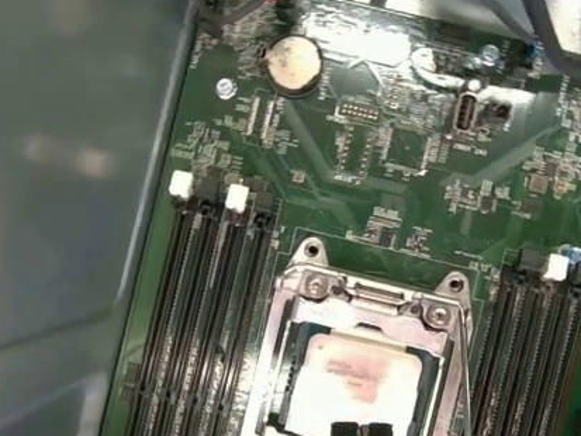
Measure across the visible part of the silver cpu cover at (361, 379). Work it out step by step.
Actual span ≈ 7.6 cm
Edges: (259, 357), (457, 401)
Apparent span = √((457 - 259)² + (401 - 357)²) = 203 px
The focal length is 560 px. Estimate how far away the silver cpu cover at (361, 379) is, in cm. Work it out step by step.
Distance = focal length × actual span / apparent span = 560 × 7.6 / 203 = 21.0 cm
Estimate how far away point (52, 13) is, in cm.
12.5
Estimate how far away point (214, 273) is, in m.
0.210
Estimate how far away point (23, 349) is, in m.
0.147
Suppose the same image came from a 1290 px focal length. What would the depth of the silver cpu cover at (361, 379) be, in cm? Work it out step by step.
Distance = focal length × actual span / apparent span = 1290 × 7.6 / 203 = 48.3 cm
